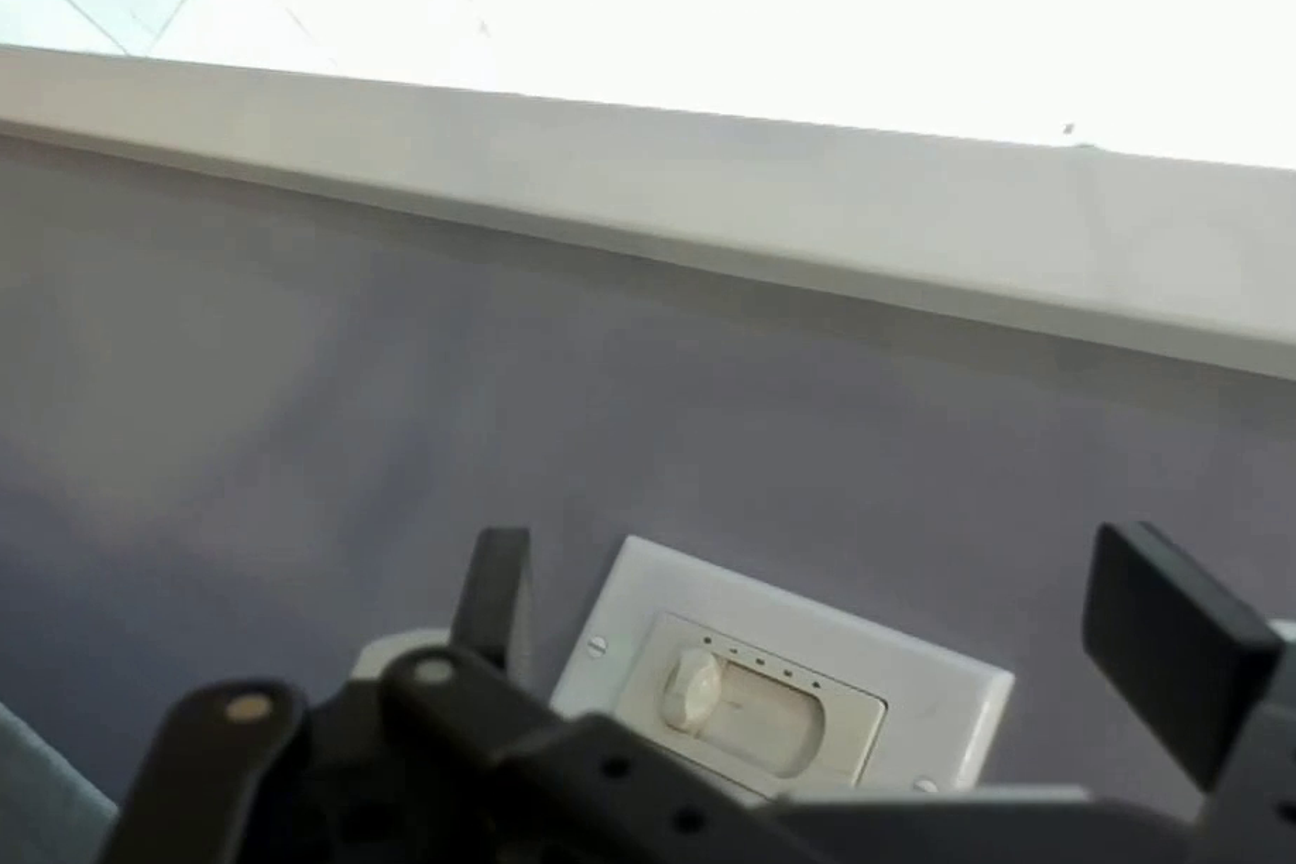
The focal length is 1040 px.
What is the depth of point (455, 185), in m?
0.396
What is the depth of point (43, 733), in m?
0.397
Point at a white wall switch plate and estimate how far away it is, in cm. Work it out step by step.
Pixel: (806, 700)
Endpoints: (586, 625), (980, 768)
Size in the image = √((980 − 586)² + (768 − 625)²) = 419 px
Real size ≈ 11.4 cm
Depth = focal length × real size ÷ size in the image = 1040 × 11.4 ÷ 419 = 28.3 cm
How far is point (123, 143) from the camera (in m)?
0.519
